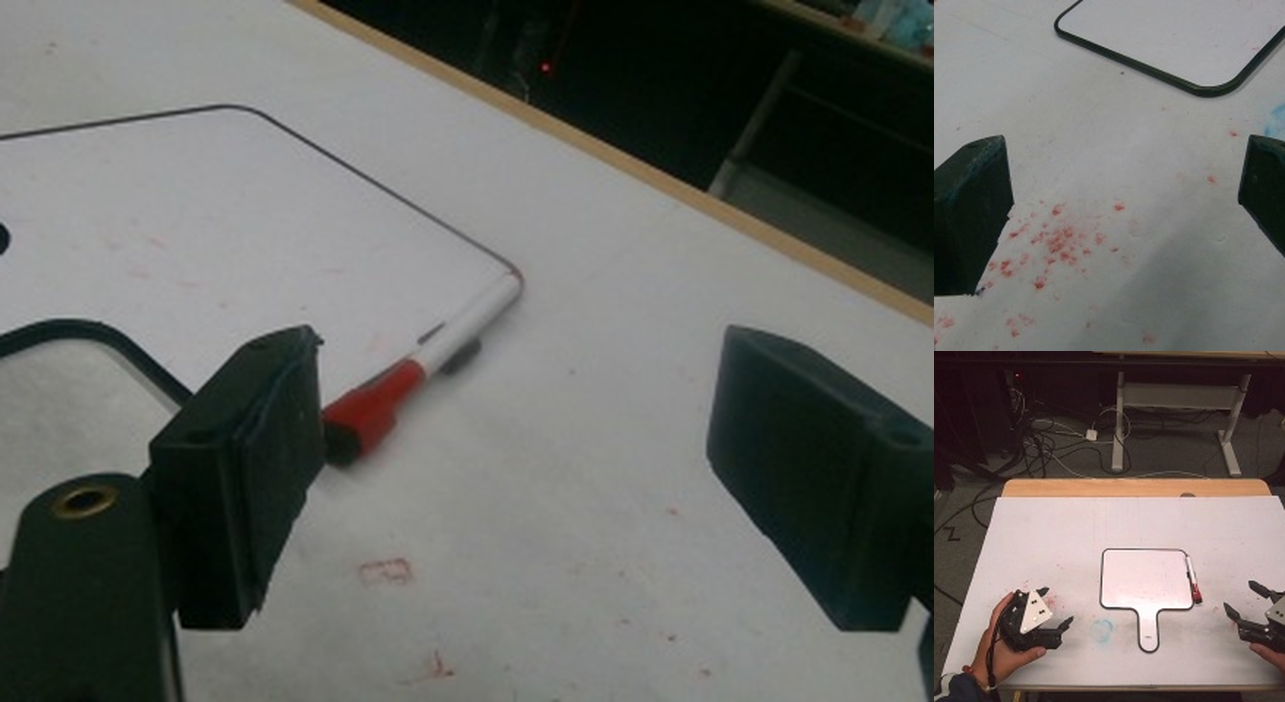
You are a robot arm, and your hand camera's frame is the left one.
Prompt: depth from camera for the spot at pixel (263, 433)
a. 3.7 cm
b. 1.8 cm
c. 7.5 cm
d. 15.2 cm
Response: c

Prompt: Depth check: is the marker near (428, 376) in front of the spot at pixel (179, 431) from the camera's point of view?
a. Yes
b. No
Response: b

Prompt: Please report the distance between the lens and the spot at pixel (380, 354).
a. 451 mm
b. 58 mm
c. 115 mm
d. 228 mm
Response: d

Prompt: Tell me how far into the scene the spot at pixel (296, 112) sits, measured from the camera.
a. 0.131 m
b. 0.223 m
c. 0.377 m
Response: c

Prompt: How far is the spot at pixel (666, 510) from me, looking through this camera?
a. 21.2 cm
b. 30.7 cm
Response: a

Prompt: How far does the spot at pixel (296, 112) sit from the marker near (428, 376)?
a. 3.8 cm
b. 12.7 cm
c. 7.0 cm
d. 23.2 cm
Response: d

